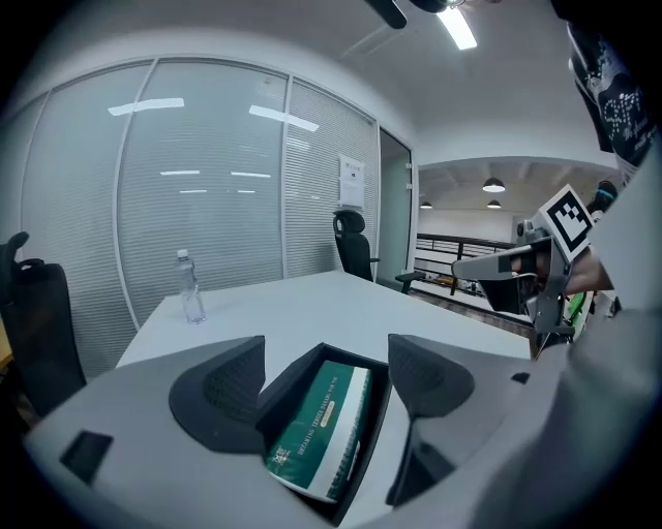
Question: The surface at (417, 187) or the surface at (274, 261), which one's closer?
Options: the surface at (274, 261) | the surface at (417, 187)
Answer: the surface at (274, 261)

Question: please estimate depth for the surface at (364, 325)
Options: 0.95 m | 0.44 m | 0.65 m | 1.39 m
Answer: 0.44 m

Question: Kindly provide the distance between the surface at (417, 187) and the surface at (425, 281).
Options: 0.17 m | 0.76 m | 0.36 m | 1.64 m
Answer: 1.64 m

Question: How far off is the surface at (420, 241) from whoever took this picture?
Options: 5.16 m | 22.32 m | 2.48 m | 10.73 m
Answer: 2.48 m

